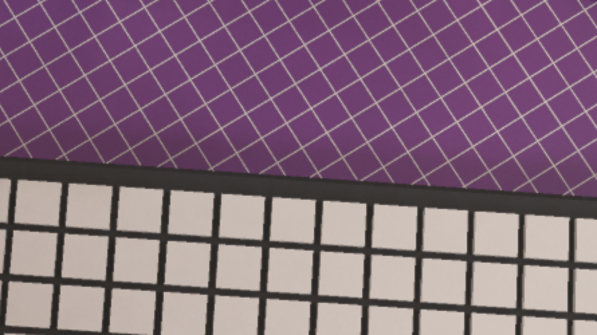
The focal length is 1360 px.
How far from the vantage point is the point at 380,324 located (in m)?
0.50

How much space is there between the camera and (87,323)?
49.1cm

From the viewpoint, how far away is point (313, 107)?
1.745 feet

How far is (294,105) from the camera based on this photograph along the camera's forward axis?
0.53 meters

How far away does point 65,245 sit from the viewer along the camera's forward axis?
0.50 m

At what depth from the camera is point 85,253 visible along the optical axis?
0.50 meters

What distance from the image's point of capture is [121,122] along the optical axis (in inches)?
20.60

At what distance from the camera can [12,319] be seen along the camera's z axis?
0.49 meters
